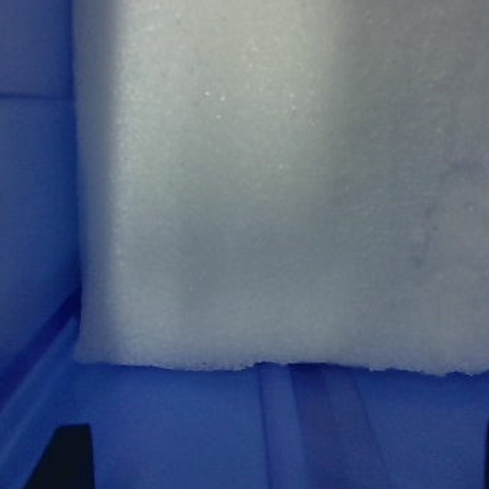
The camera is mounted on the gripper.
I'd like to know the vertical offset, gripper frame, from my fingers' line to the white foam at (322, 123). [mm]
79 up
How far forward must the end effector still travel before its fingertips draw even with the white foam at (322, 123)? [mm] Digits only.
60
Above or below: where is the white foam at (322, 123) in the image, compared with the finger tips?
above
